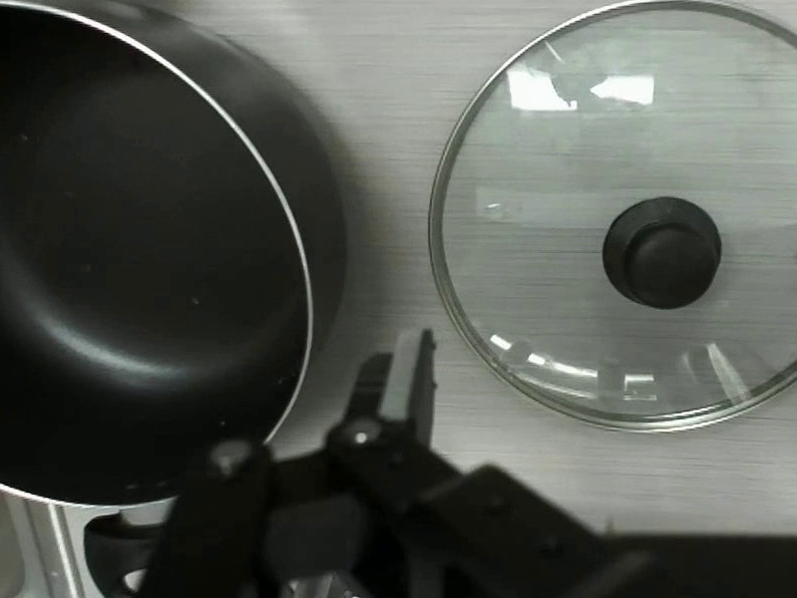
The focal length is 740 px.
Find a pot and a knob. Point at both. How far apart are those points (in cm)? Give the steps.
Pot: pixel (101, 212), depth ~ 43.5 cm
Knob: pixel (663, 255), depth ~ 35.5 cm
Offset in the image plane ~ 31.4 cm
Depth offset = 43.5 - 35.5 = 8.0 cm
Total distance = sqrt(offset in the image plane**2 + depth offset**2) = sqrt(31.4**2 + 8.0**2) = 32.4 cm
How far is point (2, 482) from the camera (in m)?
0.373
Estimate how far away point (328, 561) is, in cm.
11.7
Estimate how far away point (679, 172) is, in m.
0.395
